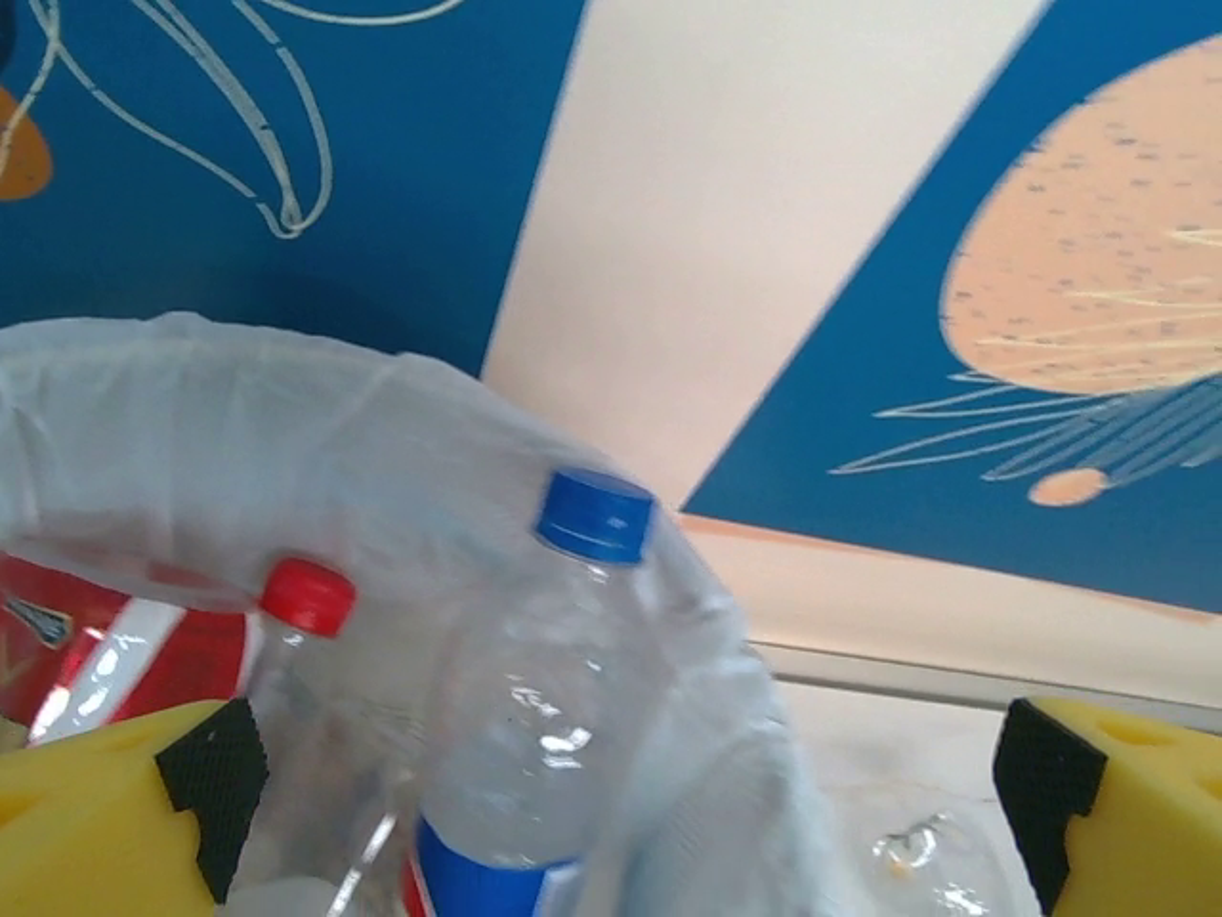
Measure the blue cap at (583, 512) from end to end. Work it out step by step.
Physical size ≈ 2.7 cm
Opposite edges: (545, 503), (647, 529)
Size in pixels = √((647 − 545)² + (529 − 503)²) = 105 px
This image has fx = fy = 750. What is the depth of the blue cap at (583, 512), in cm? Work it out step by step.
Depth = focal length × physical size ÷ size in pixels = 750 × 2.7 ÷ 105 = 19.3 cm
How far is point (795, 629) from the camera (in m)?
0.539
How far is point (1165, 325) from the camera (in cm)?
30.5
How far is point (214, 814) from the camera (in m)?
0.086
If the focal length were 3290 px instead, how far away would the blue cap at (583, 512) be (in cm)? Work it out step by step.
Depth = focal length × physical size ÷ size in pixels = 3290 × 2.7 ÷ 105 = 84.6 cm
